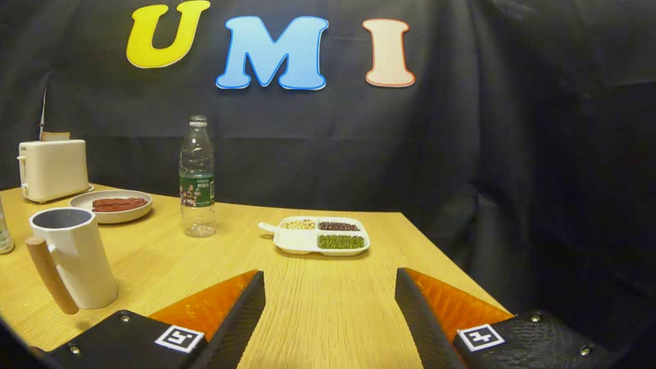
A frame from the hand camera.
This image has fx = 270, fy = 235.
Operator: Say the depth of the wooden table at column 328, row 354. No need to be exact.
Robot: Roughly 18 centimetres from the viewpoint.
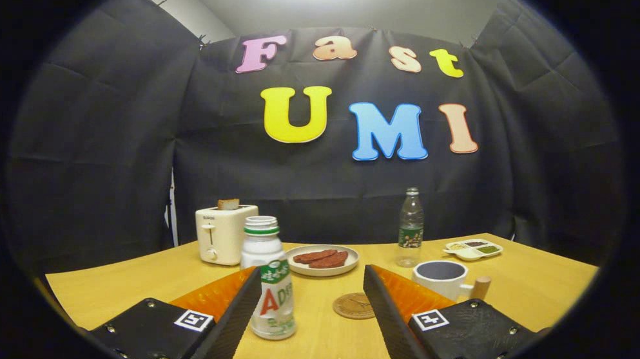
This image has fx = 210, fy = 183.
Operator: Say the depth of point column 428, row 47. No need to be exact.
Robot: Roughly 88 centimetres from the viewpoint.
